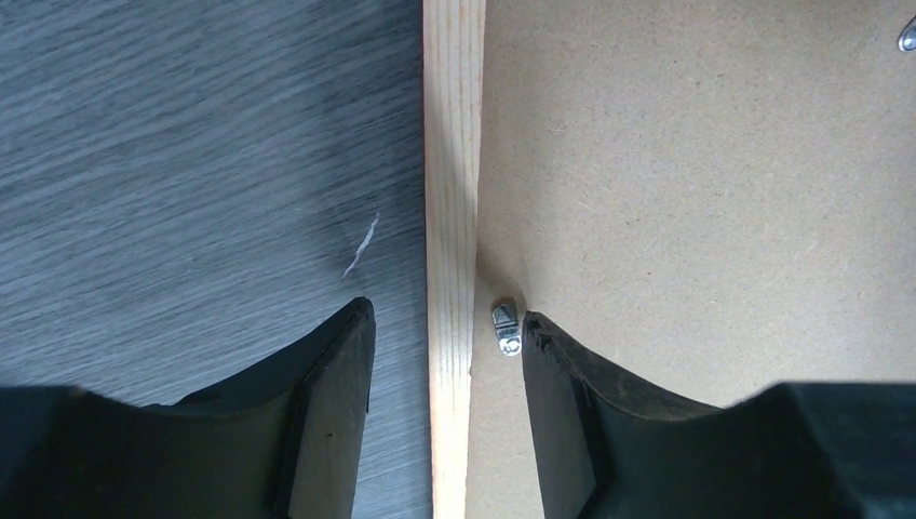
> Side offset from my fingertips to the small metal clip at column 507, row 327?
Right: 0.8 inches.
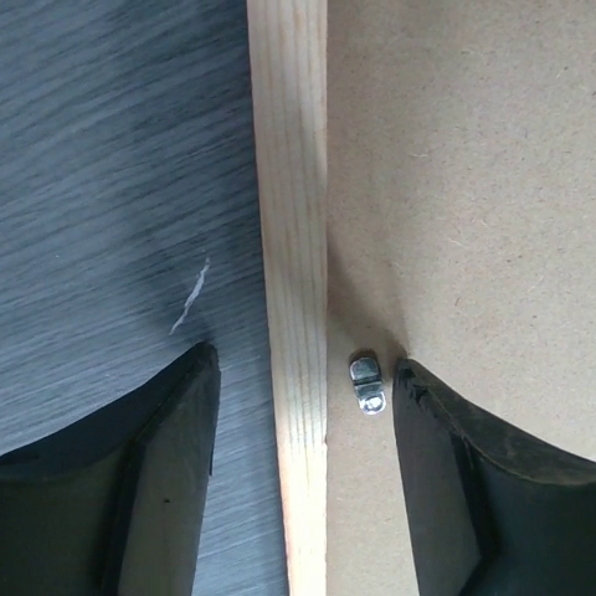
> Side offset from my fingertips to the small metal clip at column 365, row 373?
Right: 0.7 inches.
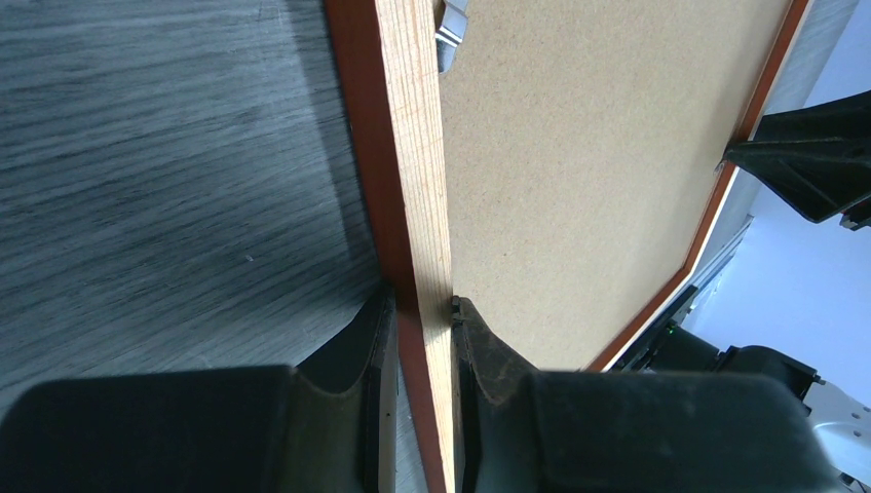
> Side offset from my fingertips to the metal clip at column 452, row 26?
Right: 0.3 inches.
